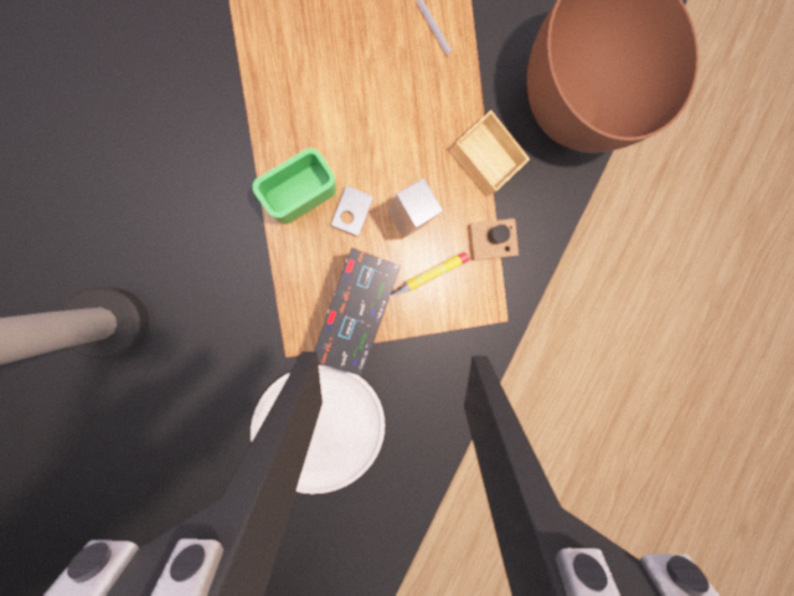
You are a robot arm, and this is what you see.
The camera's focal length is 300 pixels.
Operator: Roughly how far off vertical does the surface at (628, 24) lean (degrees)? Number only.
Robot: 21
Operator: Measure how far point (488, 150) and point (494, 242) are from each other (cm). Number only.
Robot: 14.5
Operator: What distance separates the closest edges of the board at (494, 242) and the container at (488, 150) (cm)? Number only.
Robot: 4.0
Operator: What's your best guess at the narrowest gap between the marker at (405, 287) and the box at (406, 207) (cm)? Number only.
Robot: 5.7
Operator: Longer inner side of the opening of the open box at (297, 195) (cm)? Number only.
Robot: 8.5
